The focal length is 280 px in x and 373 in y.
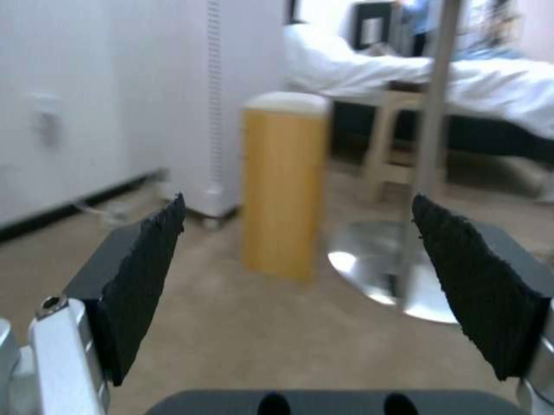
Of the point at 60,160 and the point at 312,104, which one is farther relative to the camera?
the point at 60,160

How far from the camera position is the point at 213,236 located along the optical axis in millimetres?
1096

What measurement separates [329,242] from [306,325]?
38.4 cm

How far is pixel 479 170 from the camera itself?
6.524 feet

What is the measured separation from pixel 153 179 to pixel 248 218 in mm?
920

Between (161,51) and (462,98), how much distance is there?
1.561m

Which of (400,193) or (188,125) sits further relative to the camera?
(400,193)

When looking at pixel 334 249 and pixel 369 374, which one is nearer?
pixel 369 374

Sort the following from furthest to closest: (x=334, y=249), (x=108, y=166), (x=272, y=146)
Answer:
(x=108, y=166) > (x=334, y=249) > (x=272, y=146)

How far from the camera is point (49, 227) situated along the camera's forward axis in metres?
1.089

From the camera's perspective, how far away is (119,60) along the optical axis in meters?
1.283

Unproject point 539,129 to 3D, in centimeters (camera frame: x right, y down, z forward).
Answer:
(134.1, -28.0, 140.0)

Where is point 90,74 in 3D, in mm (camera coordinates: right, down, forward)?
(-776, -412, 1184)

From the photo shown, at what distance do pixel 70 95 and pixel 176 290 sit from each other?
79.4 centimetres

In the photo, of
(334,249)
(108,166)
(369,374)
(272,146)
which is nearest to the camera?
(369,374)

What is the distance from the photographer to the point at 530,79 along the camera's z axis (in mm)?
1414

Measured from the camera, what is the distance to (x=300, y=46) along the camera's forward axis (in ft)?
6.474

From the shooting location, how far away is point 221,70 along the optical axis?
1.012m

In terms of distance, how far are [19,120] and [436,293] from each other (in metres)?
1.466

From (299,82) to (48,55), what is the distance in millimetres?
1421

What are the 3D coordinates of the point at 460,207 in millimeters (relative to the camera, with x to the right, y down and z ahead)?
(958, 12, 1431)

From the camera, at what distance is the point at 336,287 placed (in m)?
0.874

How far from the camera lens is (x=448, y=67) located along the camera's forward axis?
781 mm
